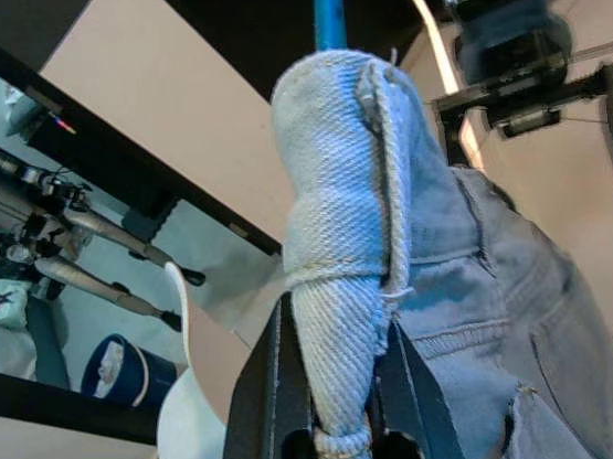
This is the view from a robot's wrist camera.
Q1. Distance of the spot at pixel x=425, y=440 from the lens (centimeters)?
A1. About 6.5 centimeters

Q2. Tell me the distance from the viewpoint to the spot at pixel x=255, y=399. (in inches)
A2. About 2.8 inches

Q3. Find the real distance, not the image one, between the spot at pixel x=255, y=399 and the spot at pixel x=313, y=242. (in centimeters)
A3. About 2.7 centimeters

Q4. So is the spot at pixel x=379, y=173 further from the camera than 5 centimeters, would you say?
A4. Yes

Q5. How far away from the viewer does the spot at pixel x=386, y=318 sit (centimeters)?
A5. About 7.3 centimeters

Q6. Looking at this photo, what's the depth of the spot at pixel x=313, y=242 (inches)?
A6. About 2.8 inches

